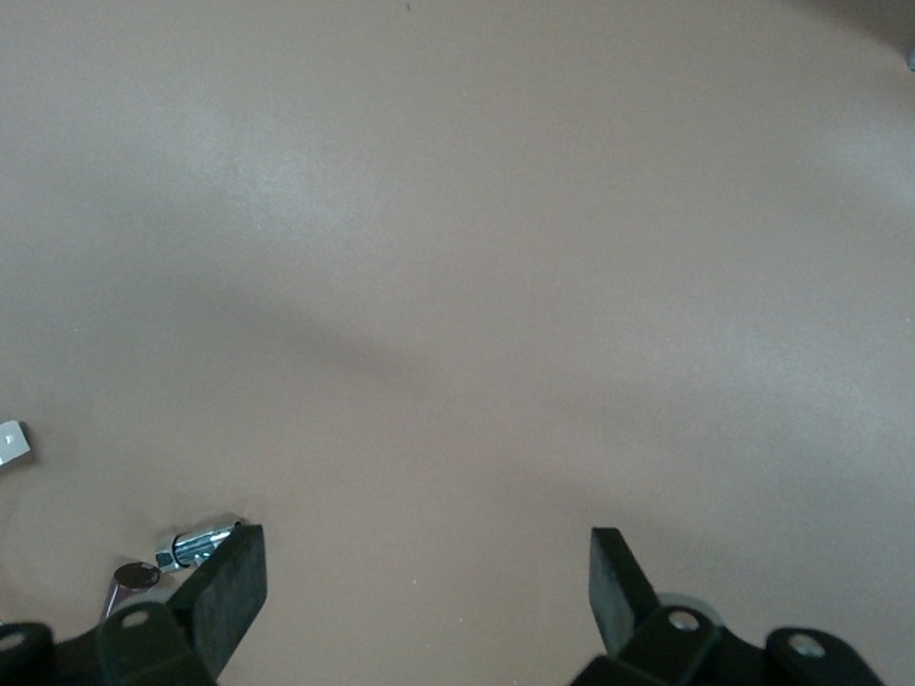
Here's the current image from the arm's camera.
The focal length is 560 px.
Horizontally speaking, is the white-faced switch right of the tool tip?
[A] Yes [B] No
[B]
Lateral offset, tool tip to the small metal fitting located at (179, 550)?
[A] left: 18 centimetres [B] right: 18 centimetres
[A]
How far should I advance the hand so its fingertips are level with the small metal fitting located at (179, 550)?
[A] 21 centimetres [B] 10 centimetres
[A]
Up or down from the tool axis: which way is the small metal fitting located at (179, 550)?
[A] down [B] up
[A]
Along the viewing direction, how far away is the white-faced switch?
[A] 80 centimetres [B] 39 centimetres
[B]
